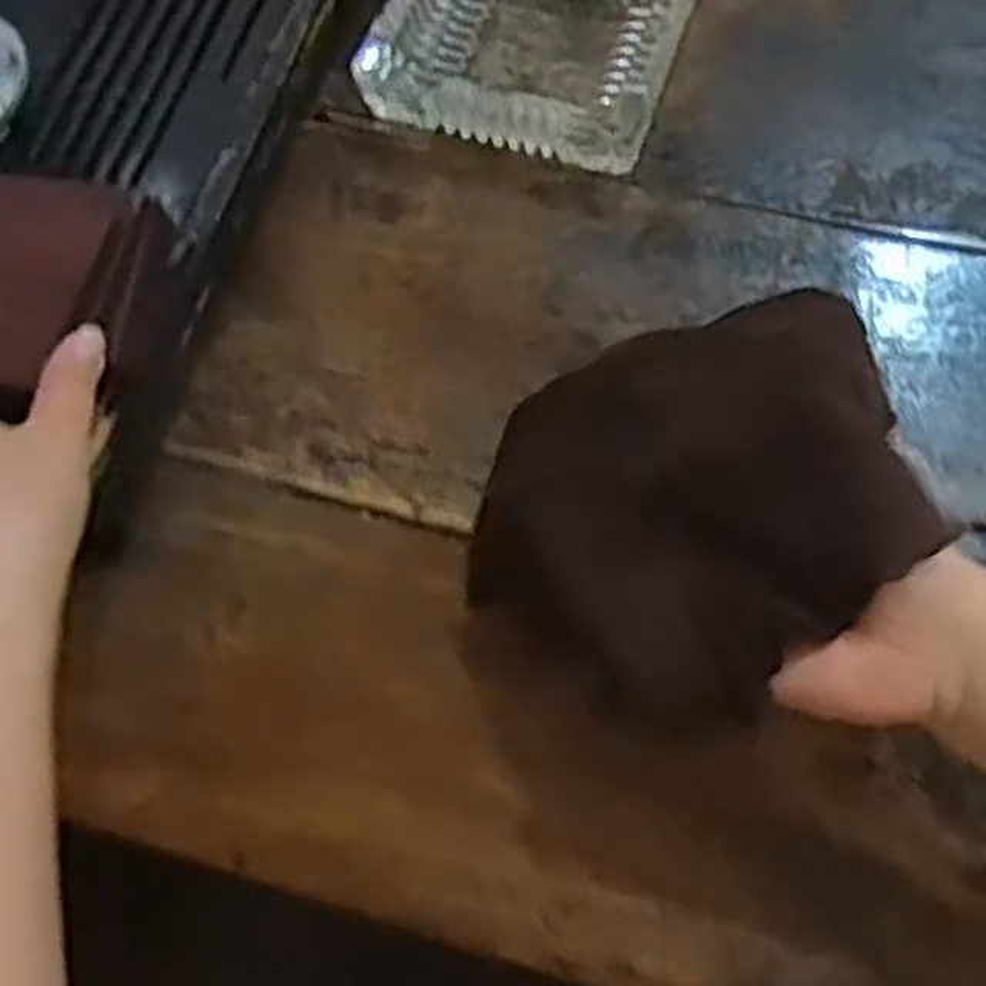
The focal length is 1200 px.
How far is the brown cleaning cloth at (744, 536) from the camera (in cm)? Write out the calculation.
Opposite edges: (472, 609), (892, 408)
Actual span ~ 16.9 cm
Apparent span = sqrt((892 - 472)**2 + (609 - 408)**2) = 466 px
Depth = focal length * actual span / apparent span = 1200 * 16.9 / 466 = 43.5 cm
